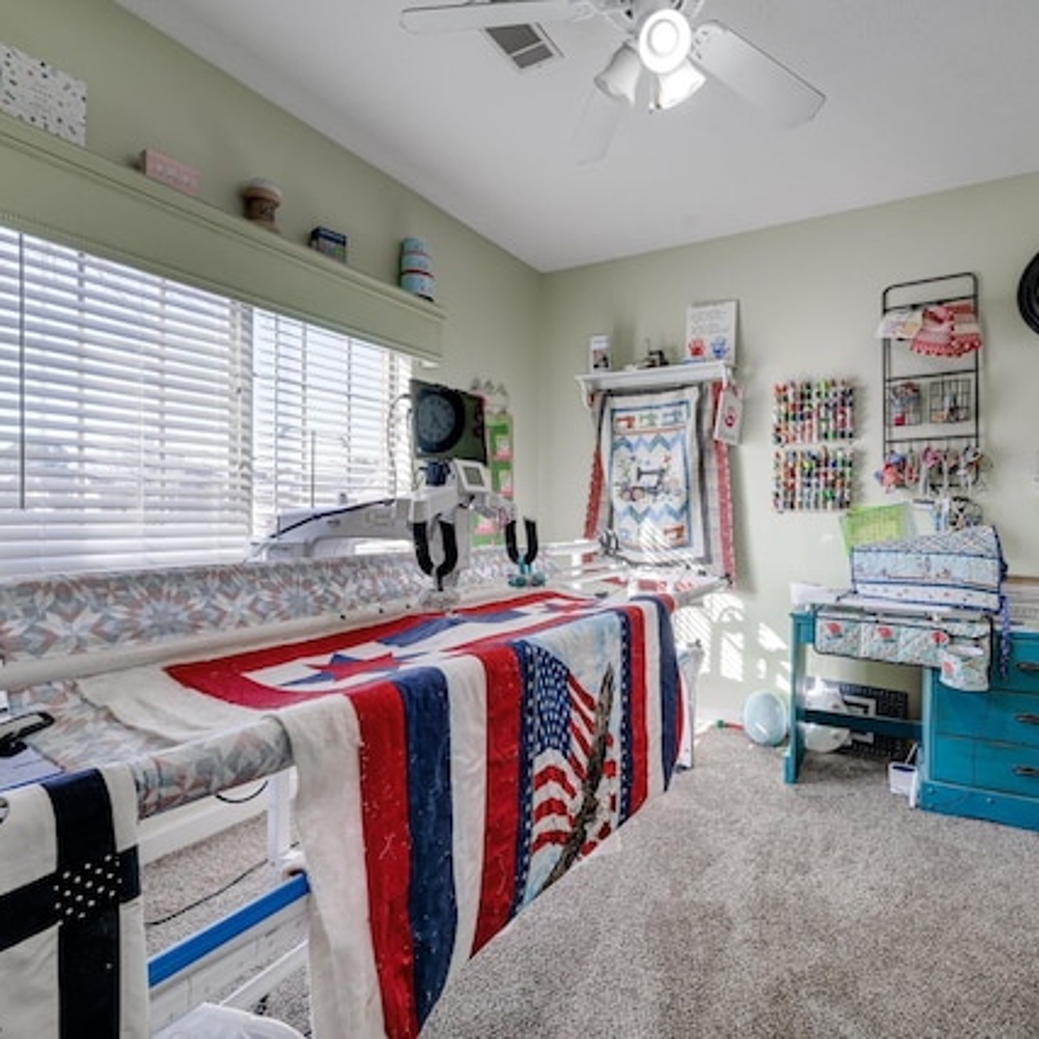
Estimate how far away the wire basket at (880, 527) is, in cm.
286.3
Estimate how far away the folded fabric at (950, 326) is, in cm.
266.2
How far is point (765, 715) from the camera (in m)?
2.953
